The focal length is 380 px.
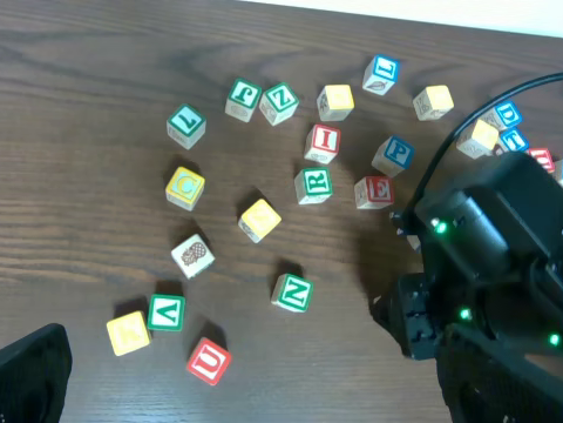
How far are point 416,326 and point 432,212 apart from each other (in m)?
0.113

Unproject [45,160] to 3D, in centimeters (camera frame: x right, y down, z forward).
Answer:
(-24.3, -5.2, 37.1)

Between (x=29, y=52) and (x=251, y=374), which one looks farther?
(x=29, y=52)

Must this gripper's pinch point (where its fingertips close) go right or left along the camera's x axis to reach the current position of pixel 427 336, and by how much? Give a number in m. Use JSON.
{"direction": "right", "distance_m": 0.122}

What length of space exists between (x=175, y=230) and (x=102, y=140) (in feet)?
0.412

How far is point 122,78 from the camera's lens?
1.358ft

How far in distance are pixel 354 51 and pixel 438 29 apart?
136mm

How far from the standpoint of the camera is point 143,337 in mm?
325

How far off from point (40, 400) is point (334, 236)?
363 millimetres

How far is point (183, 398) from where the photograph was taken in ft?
1.138

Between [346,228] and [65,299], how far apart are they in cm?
29.6

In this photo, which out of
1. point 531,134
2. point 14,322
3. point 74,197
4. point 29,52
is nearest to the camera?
point 14,322

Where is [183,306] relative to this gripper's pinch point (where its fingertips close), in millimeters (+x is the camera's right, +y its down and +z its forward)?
(-80, 52, 244)

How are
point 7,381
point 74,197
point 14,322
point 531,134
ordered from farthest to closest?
point 531,134
point 74,197
point 14,322
point 7,381

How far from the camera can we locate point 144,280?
0.365 metres

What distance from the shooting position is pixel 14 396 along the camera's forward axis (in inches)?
2.79

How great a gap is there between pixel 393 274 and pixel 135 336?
10.83 inches

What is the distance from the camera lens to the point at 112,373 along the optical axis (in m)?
0.337

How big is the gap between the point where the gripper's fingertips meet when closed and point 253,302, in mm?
297

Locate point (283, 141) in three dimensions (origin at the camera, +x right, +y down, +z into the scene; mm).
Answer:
(1, -80, 440)

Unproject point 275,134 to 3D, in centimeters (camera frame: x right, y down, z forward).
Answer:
(-0.8, -8.8, 44.0)

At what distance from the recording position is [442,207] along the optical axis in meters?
0.231

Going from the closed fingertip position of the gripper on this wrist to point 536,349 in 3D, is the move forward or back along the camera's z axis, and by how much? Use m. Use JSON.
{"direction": "forward", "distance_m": 0.136}

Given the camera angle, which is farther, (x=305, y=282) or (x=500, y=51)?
(x=500, y=51)

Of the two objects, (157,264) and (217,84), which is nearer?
(157,264)

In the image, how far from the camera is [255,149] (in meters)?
0.429

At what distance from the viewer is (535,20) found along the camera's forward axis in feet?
1.838
